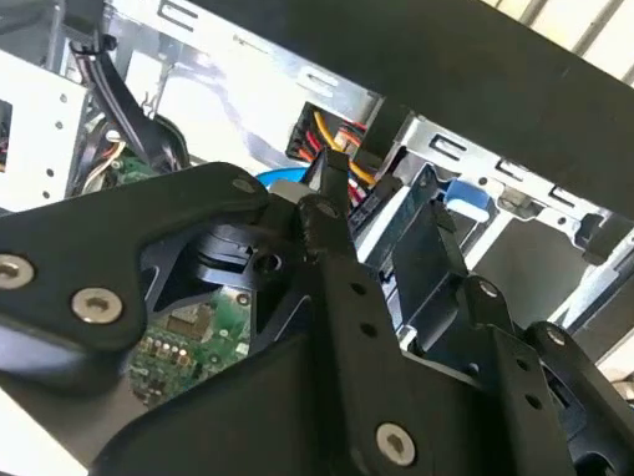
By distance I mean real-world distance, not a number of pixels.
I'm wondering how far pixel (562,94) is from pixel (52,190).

My estimate is 17.9 cm.

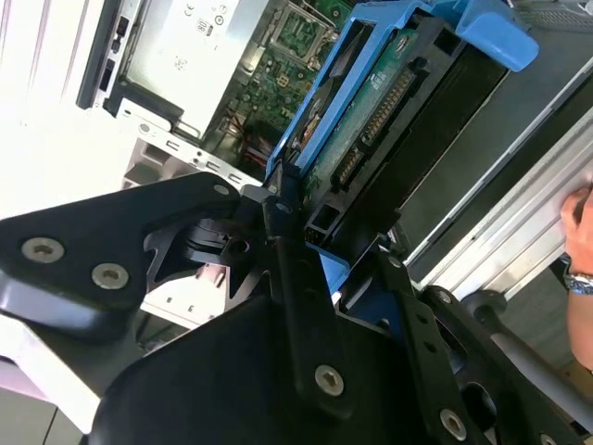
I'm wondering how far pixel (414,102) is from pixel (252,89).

My estimate is 36.2 cm.

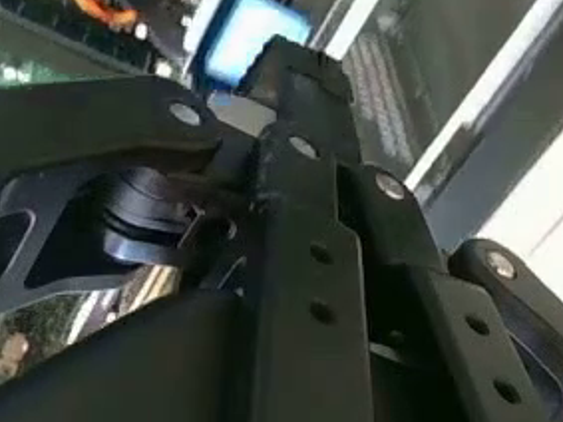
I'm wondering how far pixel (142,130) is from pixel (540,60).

My estimate is 14.4 cm.

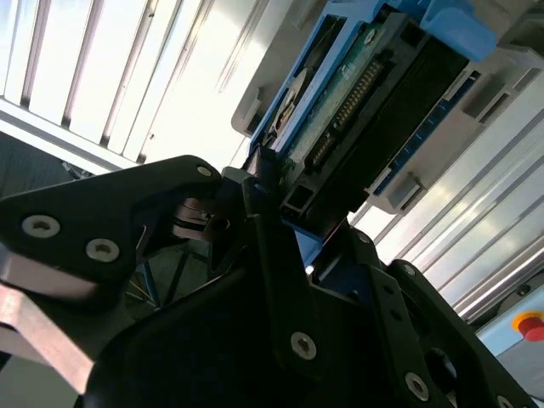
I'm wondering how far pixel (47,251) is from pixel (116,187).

My estimate is 2.8 cm.

